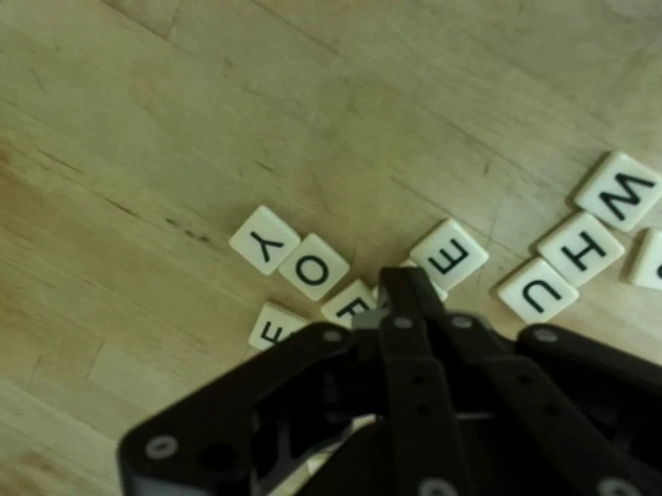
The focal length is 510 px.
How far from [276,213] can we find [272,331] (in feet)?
0.144

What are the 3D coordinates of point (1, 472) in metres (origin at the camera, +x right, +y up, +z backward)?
(-0.158, -0.108, -0.235)

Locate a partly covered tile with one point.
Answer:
[442, 293]

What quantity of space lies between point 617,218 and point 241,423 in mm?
128

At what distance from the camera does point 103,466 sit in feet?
0.254

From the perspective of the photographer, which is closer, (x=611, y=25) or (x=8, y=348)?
(x=611, y=25)

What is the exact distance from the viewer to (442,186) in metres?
0.163

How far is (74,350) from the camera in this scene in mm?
204

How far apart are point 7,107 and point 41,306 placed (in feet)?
0.253

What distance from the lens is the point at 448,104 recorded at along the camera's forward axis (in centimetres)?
15.4

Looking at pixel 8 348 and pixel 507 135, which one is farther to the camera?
pixel 8 348

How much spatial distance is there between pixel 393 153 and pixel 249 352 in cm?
9.3

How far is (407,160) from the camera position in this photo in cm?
16.1

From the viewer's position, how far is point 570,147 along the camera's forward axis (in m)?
0.155

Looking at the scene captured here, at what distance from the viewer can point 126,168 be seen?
0.568 ft

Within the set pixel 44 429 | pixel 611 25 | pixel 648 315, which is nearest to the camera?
pixel 611 25

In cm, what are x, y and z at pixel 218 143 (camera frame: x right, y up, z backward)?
(-3.7, 3.5, -16.6)

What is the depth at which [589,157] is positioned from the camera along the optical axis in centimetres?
15.5
